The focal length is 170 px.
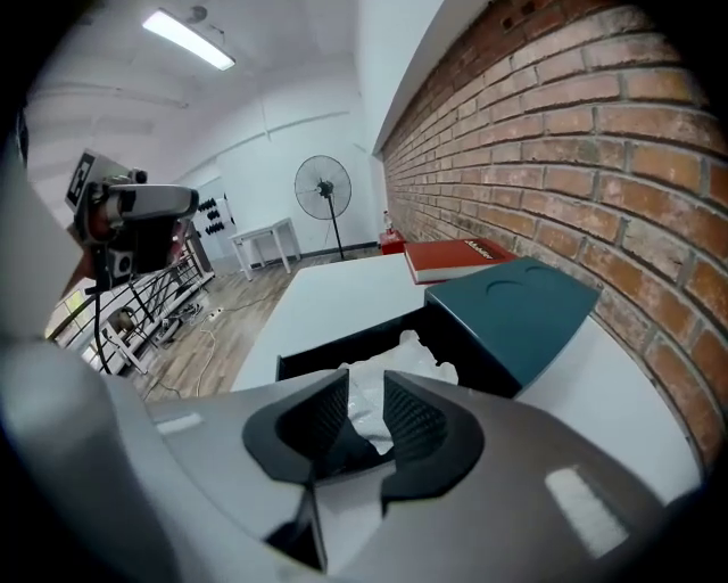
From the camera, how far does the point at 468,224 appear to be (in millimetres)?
560

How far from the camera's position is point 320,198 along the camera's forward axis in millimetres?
1975

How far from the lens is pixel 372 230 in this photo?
269.7cm

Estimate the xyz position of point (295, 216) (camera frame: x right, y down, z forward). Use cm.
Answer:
(-114.5, -113.4, 251.8)

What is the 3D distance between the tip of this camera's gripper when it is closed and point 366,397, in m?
0.060

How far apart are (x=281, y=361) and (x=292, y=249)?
117.74 inches

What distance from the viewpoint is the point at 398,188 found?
4.999 feet

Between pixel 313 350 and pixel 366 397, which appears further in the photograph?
pixel 313 350

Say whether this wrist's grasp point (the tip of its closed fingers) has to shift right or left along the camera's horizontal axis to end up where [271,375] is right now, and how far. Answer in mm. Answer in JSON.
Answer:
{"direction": "left", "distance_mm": 126}

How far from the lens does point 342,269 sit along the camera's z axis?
1.521 feet

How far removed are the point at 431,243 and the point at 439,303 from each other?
310 millimetres

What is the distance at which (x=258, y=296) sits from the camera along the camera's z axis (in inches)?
78.84

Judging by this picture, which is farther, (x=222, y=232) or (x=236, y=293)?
(x=222, y=232)

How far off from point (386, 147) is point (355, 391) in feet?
7.648

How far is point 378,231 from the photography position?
268.8 cm

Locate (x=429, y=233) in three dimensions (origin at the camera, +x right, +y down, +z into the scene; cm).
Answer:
(38.1, -32.4, 97.7)

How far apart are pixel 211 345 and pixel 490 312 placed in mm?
2080

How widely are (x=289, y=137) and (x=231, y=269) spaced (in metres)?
2.757

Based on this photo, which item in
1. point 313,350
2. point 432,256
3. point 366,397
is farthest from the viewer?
point 432,256

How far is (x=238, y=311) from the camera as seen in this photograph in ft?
5.782

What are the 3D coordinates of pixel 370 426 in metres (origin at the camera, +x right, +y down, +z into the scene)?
(0.003, 0.112, 0.116)

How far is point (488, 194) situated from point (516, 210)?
127 millimetres

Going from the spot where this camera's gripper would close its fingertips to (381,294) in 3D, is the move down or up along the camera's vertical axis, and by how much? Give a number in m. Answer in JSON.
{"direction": "up", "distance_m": 0.039}

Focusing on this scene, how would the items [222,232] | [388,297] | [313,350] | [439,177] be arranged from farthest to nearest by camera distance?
[222,232] → [439,177] → [388,297] → [313,350]

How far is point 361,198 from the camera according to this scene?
7.929 feet

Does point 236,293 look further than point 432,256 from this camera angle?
Yes

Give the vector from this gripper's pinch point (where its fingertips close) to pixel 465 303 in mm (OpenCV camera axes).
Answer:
(117, -35, 66)
